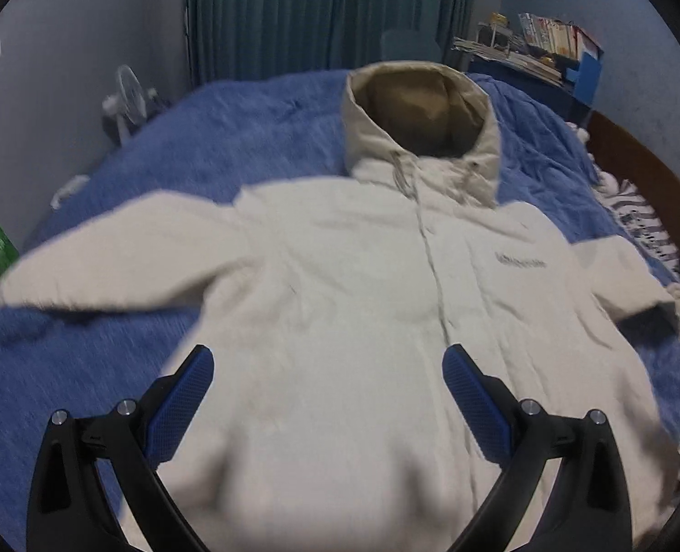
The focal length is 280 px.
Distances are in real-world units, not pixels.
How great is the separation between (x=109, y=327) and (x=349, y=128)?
45.2cm

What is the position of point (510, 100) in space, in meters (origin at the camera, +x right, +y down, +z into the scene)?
(0.601, -0.601, 0.698)

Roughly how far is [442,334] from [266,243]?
21.0 centimetres

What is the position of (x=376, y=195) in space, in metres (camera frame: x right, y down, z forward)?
(0.053, -0.117, 0.395)

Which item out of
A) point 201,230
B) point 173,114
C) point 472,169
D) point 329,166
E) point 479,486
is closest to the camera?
point 479,486

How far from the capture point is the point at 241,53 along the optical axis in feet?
5.330

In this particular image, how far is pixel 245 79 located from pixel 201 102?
1610 mm

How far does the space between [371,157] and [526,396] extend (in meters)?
0.411

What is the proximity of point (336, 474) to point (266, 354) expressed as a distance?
0.107m

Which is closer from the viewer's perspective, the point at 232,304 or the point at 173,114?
the point at 232,304

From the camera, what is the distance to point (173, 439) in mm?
66

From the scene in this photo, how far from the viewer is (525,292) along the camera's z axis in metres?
0.309

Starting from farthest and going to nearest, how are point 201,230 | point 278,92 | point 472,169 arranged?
point 278,92, point 472,169, point 201,230

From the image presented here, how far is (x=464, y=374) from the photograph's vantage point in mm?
93

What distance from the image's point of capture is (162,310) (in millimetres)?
236

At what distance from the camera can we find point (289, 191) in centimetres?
39.1

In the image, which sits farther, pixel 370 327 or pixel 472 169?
pixel 472 169

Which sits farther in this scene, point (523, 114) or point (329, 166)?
point (523, 114)

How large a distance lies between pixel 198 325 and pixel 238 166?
349 mm

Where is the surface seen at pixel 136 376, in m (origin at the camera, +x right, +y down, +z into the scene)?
(-0.180, 0.091, 0.189)

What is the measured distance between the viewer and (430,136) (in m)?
0.447

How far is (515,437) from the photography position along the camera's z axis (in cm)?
5.7

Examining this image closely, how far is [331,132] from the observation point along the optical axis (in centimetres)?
57.9
